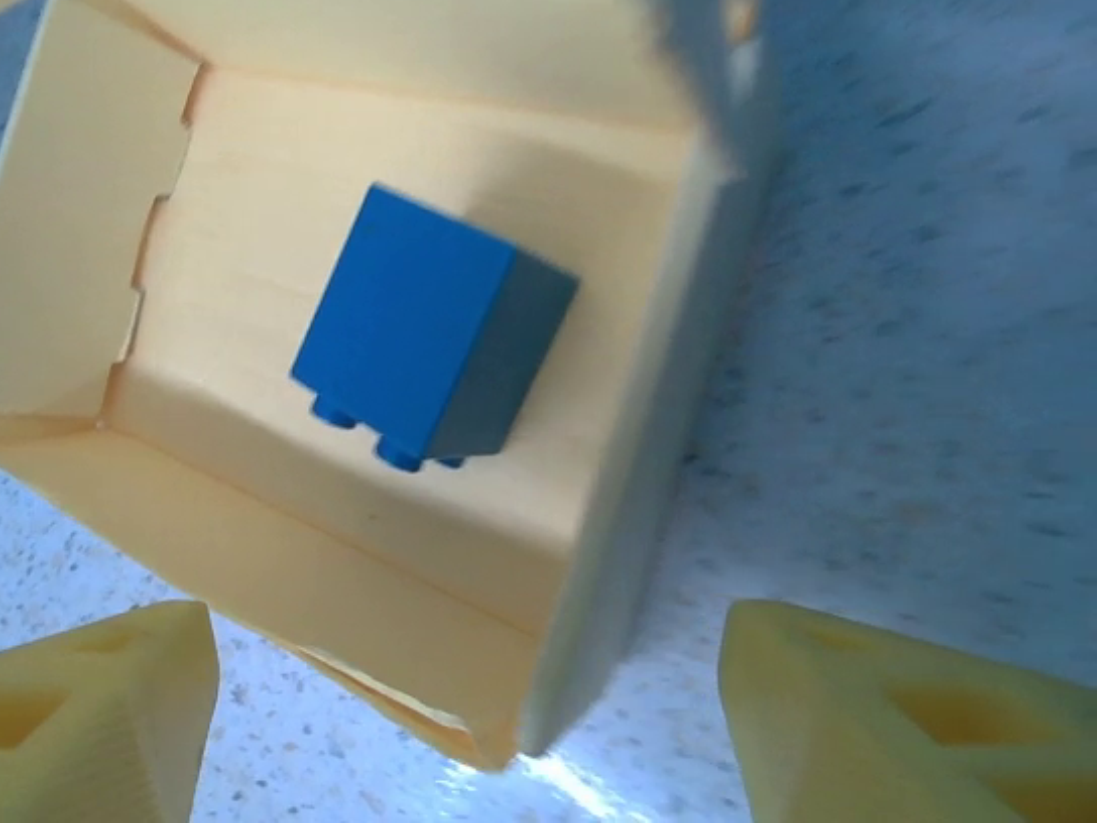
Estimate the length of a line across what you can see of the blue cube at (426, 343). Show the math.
Physical span ≈ 4.2 cm
Edge pixels: (323, 297), (527, 388)
Apparent span = √((527 − 323)² + (388 − 297)²) = 223 px
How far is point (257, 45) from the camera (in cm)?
17.8
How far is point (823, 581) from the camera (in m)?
0.129
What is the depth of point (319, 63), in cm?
17.5
